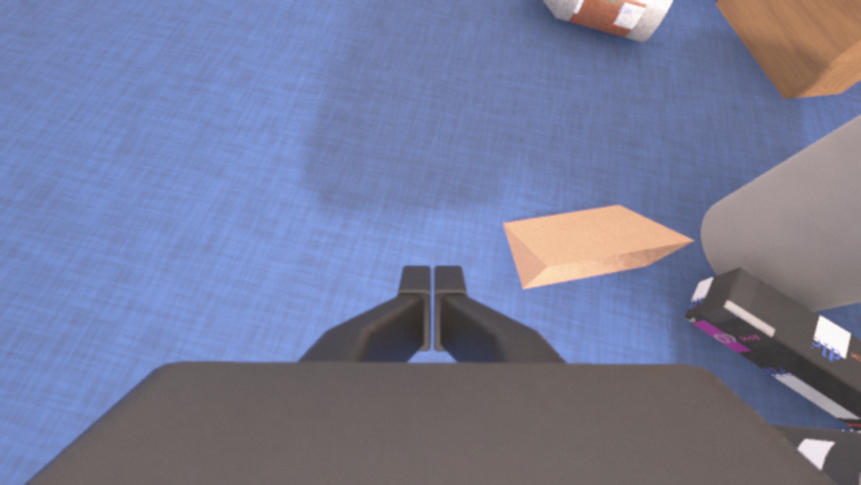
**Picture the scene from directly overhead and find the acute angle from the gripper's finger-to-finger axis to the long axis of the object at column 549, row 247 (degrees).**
12 degrees.

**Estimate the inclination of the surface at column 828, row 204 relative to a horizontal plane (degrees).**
90 degrees.

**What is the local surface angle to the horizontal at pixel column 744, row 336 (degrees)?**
90 degrees.

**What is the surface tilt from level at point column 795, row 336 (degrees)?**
0 degrees.

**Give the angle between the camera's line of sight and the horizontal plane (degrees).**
67 degrees.

